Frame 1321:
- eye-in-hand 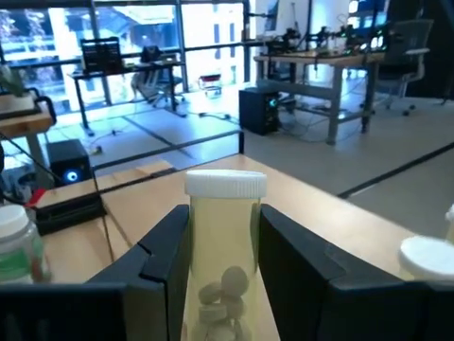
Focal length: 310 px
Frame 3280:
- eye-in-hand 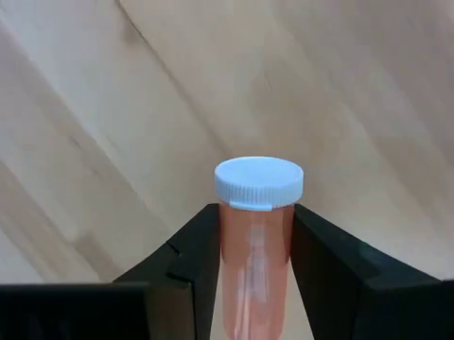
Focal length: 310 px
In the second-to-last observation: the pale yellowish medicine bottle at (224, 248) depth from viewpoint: 0.10 metres
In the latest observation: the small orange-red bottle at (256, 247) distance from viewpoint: 0.09 metres
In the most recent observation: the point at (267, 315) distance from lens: 0.10 metres
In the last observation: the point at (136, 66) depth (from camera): 0.12 metres
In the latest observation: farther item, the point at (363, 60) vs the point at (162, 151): the point at (162, 151)
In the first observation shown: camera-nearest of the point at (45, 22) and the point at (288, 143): the point at (288, 143)
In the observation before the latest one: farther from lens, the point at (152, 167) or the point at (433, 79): the point at (433, 79)
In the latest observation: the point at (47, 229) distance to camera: 0.15 metres
